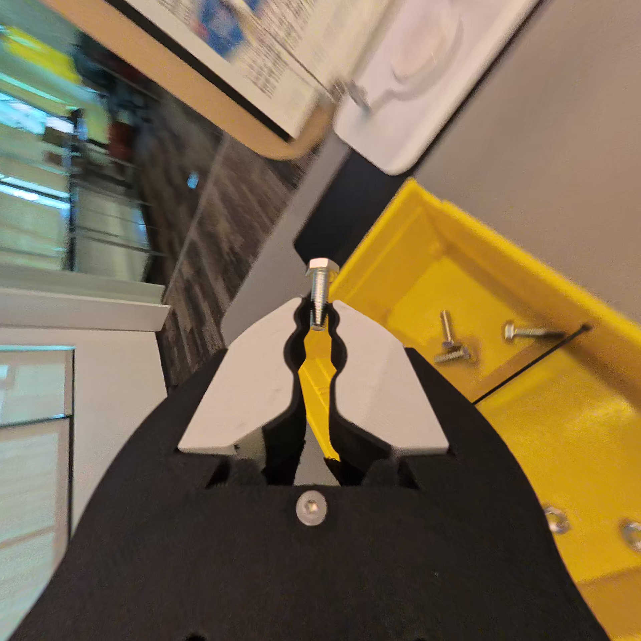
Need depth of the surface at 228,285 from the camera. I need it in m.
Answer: 2.10
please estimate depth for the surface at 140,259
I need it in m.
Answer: 3.62
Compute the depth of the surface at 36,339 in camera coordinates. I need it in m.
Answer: 2.40
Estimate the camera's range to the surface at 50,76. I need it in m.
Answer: 4.11
